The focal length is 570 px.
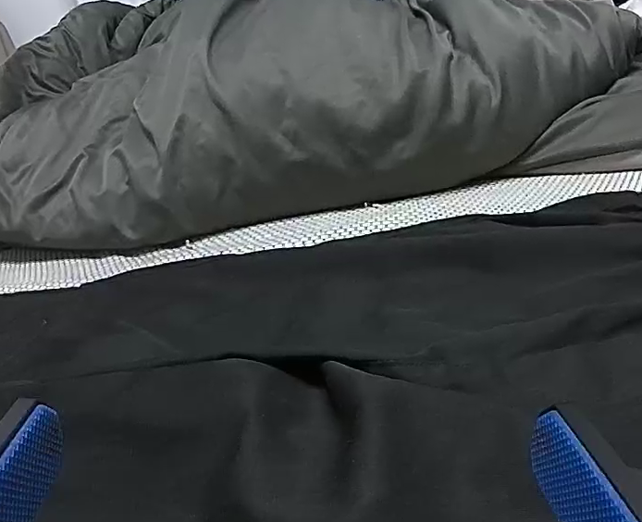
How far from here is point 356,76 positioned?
60.3cm

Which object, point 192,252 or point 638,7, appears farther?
point 638,7

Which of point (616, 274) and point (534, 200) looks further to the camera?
point (534, 200)

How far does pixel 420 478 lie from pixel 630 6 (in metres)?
1.50

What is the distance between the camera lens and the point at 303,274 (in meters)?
0.46

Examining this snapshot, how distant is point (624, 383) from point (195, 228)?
20.78 inches

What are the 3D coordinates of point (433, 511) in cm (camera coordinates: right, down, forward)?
(4.0, 8.9, 18.7)

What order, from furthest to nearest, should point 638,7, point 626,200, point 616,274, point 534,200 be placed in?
point 638,7 → point 534,200 → point 626,200 → point 616,274

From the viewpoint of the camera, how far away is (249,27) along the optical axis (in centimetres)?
66.5

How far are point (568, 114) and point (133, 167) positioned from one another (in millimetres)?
526

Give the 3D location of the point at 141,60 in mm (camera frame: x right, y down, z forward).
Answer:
(-254, -284, 750)

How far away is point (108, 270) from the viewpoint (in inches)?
24.46

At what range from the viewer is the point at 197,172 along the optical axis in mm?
636

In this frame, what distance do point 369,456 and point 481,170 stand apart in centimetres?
47.8

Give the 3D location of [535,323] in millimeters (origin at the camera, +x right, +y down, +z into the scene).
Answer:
(114, 34, 290)

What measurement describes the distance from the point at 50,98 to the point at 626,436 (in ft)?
3.07

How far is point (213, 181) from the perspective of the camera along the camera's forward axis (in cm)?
63.6

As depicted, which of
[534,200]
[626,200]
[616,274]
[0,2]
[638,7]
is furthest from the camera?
[0,2]

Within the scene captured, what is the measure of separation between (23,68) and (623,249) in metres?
0.96

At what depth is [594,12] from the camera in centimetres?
70.3

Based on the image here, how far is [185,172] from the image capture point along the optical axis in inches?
25.11

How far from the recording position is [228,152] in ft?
2.05

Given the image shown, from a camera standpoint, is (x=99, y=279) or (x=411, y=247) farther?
(x=99, y=279)
